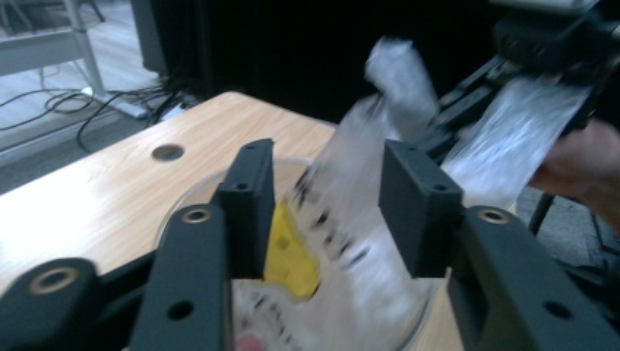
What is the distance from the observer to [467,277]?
7.5cm

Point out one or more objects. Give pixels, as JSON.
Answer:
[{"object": "blurred bag", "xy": [366, 146]}]

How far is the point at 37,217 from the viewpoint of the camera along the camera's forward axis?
0.381 metres

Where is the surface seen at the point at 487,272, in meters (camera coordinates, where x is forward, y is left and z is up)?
(0.062, -0.035, -0.019)

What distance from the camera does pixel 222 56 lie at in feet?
5.178

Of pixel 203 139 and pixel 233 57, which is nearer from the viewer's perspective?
pixel 203 139

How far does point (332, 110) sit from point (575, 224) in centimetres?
126.8

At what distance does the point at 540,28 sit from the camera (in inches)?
7.91

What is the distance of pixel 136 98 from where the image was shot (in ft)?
5.978

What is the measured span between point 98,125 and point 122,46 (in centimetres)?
118.4

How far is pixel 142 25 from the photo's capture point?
1778 mm

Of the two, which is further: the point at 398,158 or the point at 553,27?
the point at 553,27

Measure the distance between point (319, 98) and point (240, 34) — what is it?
1.690 ft

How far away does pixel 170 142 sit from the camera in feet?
1.742

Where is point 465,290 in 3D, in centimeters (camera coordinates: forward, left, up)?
(7.5, -3.7, -2.7)

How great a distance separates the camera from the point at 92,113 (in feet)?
5.600

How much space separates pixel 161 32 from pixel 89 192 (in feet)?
4.992

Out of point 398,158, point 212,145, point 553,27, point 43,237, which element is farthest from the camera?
point 212,145
